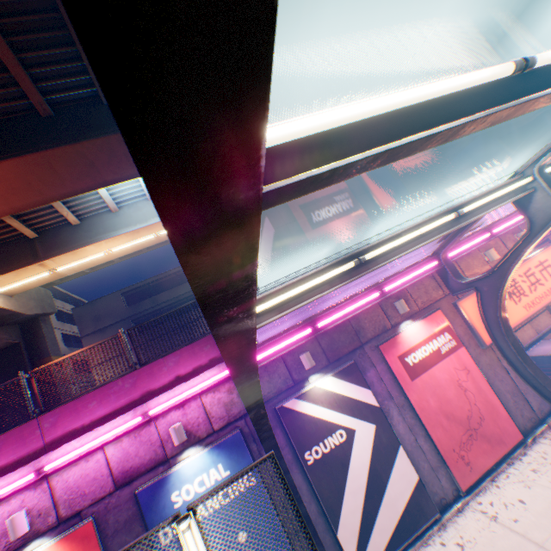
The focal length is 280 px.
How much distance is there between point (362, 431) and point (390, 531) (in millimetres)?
2291

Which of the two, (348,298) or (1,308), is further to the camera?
(1,308)

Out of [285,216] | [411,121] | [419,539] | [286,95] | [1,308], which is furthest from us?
[285,216]

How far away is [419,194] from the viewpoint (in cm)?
2384

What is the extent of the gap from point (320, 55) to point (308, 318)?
35.1 ft

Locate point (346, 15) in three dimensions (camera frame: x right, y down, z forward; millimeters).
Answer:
(2596, -9488, 10070)

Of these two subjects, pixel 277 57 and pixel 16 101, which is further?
pixel 277 57

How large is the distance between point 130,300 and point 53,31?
25.0 m

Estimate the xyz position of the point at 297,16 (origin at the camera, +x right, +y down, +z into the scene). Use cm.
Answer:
(76, -895, 953)

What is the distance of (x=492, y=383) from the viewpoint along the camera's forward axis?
8.73 metres

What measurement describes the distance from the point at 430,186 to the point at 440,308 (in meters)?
18.5

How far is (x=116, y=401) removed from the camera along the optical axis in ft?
22.8

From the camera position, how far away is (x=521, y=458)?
788 centimetres

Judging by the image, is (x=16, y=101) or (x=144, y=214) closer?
(x=16, y=101)

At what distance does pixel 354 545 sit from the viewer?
21.9ft

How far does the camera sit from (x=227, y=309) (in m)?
1.41

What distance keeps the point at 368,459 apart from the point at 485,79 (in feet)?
27.5

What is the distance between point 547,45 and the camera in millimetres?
14398

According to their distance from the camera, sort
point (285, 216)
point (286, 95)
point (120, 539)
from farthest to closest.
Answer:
1. point (285, 216)
2. point (286, 95)
3. point (120, 539)

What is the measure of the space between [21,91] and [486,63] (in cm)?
2080

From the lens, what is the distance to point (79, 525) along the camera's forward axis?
19.6ft

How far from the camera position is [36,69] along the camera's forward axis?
748cm

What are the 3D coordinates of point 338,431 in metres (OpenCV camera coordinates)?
(1.71, 4.21, 7.43)
